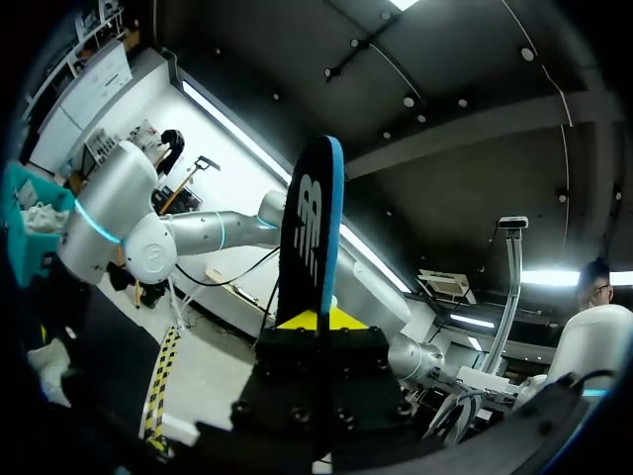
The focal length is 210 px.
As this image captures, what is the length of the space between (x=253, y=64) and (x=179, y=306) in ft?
12.322

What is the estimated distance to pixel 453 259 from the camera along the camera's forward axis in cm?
357.0

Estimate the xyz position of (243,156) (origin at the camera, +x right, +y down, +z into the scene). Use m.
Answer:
(-1.275, -1.178, 3.006)

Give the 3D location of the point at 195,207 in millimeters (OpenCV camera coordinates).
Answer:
(-1693, -308, 2363)

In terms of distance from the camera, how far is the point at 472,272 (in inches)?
132.92

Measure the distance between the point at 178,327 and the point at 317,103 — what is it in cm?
339.3

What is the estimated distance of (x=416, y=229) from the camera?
366.6 centimetres

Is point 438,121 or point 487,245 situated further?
point 487,245

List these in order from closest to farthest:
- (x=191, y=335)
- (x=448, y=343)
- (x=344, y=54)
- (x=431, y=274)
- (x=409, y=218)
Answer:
(x=344, y=54) → (x=191, y=335) → (x=431, y=274) → (x=409, y=218) → (x=448, y=343)

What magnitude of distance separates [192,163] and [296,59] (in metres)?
2.111

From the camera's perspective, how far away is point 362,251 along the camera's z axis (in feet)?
12.091

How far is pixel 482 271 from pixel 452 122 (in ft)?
9.706

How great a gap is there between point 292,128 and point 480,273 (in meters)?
4.336

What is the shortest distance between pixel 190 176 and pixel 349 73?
7.112 ft

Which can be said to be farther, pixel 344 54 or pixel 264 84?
pixel 264 84

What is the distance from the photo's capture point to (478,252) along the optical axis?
2.915 meters

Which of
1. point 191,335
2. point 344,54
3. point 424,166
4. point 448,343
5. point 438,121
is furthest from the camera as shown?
point 448,343

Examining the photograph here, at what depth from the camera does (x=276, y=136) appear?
2.907 meters

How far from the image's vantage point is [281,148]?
2.951 meters

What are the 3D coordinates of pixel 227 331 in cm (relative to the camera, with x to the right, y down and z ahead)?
(-152.0, 159.3, 278.0)

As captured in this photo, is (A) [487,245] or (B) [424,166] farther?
(A) [487,245]

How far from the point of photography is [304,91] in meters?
2.446

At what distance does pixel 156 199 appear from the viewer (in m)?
2.052
